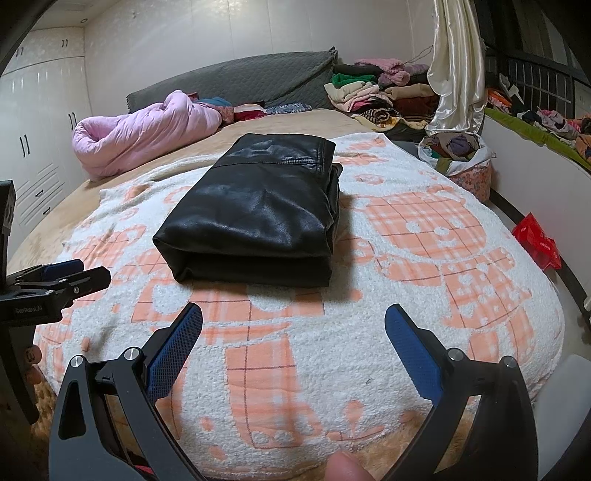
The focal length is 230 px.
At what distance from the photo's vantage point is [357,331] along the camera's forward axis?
198 mm

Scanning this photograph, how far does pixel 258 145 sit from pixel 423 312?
34.1 cm

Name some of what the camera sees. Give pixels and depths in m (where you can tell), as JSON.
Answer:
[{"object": "rolled pink duvet", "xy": [148, 130], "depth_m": 0.863}, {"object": "black leather garment", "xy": [259, 211], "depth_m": 0.224}, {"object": "cream curtain", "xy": [458, 63]}, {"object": "grey headboard", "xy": [236, 81], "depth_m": 1.661}]

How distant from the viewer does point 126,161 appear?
893 millimetres

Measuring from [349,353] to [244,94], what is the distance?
7.125 ft

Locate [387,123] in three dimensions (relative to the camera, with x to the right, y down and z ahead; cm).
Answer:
(68.0, -86.4, 137.5)

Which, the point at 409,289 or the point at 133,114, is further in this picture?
the point at 133,114

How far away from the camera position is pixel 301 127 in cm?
104.2

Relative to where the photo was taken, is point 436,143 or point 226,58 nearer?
point 436,143

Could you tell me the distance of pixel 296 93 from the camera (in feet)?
5.673

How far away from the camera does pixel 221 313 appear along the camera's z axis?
0.751 ft

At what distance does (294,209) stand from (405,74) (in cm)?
178.8

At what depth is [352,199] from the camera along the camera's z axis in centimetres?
37.9

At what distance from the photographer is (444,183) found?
1.350ft

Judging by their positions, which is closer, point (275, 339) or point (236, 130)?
point (275, 339)

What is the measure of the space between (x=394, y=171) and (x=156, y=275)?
51.5 cm

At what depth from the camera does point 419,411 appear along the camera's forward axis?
129 mm

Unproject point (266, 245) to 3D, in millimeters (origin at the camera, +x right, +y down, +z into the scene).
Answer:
(-25, 2, 206)
